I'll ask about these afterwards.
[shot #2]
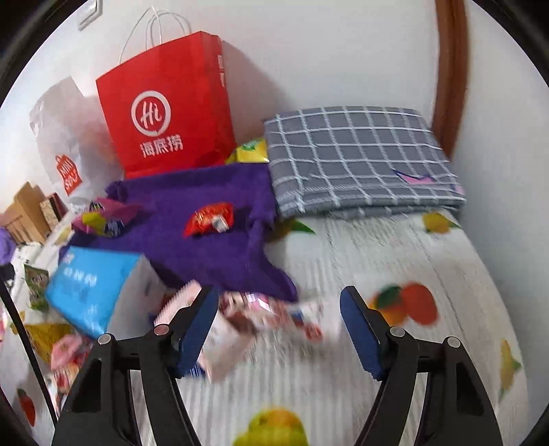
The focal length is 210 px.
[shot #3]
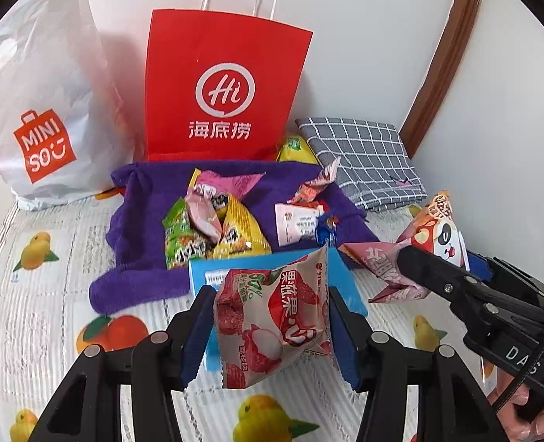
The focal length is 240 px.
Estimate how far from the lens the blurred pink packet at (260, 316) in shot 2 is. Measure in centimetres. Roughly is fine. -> The blurred pink packet at (260, 316) in shot 2 appears at a camera distance of 15 cm.
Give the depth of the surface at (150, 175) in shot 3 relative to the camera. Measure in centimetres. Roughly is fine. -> As far as I can tell, the surface at (150, 175) in shot 3 is 33 cm from the camera.
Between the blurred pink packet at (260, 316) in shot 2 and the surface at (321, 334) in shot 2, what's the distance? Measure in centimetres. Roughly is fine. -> The segment joining the blurred pink packet at (260, 316) in shot 2 and the surface at (321, 334) in shot 2 has a length of 5 cm.
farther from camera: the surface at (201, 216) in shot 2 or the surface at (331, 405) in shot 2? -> From the camera's viewpoint, the farther of the surface at (201, 216) in shot 2 and the surface at (331, 405) in shot 2 is the surface at (201, 216) in shot 2.
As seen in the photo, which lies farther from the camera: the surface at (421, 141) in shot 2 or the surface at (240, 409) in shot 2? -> Between the surface at (240, 409) in shot 2 and the surface at (421, 141) in shot 2, the one that lies farther from the camera is the surface at (421, 141) in shot 2.
